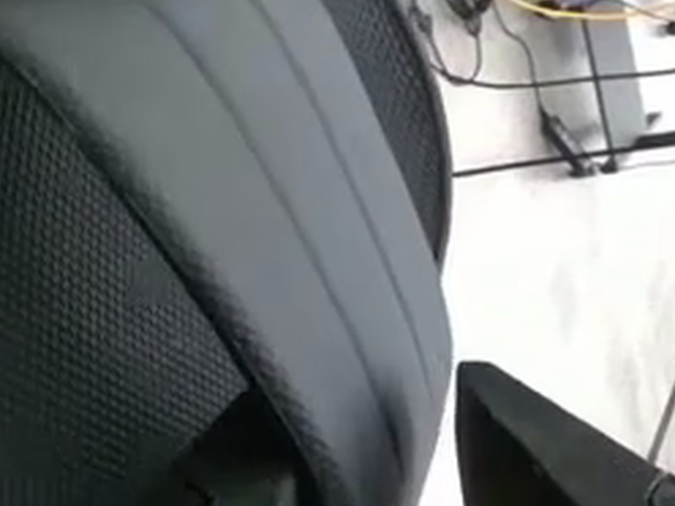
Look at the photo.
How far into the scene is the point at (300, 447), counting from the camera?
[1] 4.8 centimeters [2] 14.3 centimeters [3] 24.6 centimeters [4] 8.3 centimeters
4
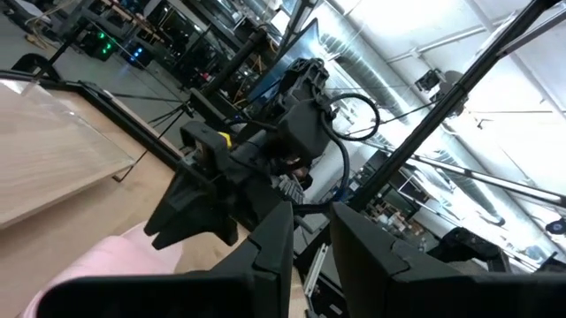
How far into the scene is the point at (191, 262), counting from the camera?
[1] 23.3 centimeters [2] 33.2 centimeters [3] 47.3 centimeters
3
